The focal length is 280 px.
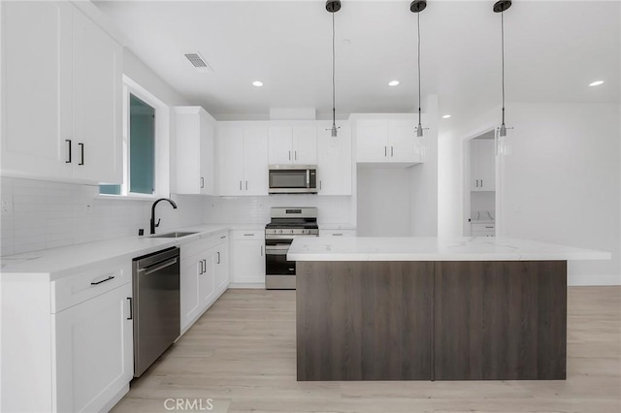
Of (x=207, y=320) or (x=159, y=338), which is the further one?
(x=207, y=320)

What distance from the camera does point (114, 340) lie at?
1.72 meters

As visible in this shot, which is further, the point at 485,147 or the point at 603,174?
the point at 485,147

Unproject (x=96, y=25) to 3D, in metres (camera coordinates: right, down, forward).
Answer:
(-1.45, -1.22, 1.92)

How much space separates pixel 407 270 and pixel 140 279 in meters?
1.85

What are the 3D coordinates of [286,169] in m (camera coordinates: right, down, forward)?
(-0.36, -0.56, 4.29)

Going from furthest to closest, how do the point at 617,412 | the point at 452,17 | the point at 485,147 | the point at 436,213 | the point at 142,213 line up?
the point at 485,147, the point at 436,213, the point at 142,213, the point at 452,17, the point at 617,412

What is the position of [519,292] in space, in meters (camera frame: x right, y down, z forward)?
(1.47, 0.61, 2.00)

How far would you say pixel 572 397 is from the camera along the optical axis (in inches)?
73.0

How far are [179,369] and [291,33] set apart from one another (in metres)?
2.91

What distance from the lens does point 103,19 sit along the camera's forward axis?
6.40ft

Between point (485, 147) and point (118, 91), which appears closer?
point (118, 91)

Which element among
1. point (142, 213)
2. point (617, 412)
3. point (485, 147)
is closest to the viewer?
point (617, 412)

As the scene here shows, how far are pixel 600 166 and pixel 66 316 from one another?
645 cm

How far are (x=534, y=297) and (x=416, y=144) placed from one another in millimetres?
1420

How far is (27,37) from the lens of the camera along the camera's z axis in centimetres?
146

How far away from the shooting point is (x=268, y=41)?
258cm

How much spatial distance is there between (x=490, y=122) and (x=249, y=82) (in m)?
3.71

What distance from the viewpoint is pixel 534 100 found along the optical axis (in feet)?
13.6

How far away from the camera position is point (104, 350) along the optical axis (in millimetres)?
1638

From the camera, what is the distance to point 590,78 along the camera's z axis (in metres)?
3.43

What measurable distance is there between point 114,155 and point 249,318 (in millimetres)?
2108

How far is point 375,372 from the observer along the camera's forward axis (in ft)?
6.64
